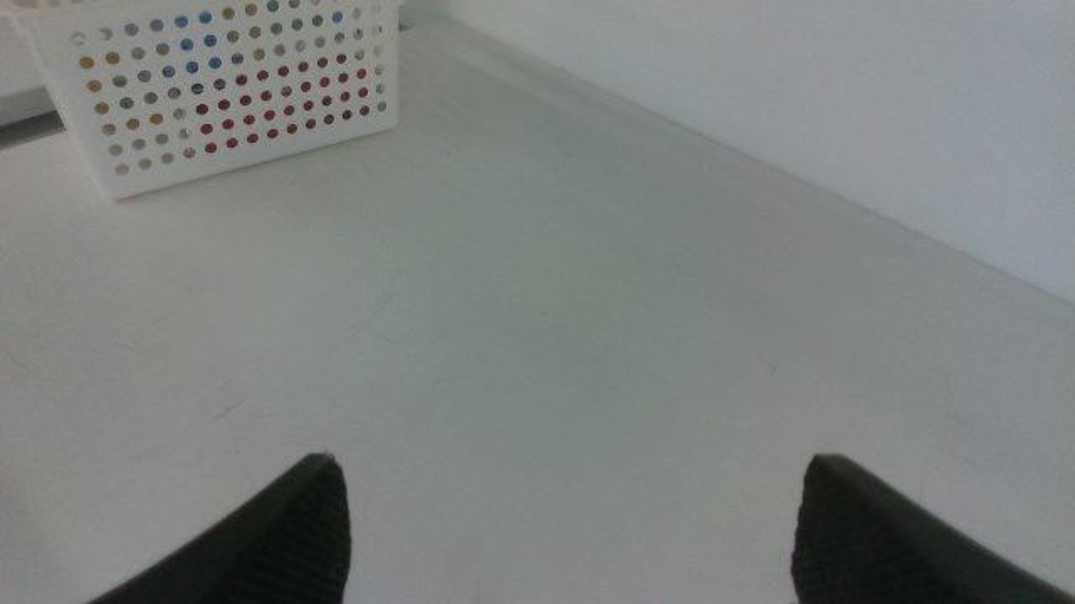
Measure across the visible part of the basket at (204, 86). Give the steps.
Physical size ~ 25.4 cm
Edge pixels: (54, 99), (397, 99)
Size in pixels = 397 - 54 = 343 px
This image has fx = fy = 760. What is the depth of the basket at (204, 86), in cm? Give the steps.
Depth = focal length * physical size / size in pixels = 760 * 25.4 / 343 = 56.3 cm
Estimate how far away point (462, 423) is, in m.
0.42
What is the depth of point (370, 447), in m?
0.41
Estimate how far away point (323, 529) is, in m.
0.10
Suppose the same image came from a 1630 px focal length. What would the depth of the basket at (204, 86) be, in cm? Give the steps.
Depth = focal length * physical size / size in pixels = 1630 * 25.4 / 343 = 120.7 cm
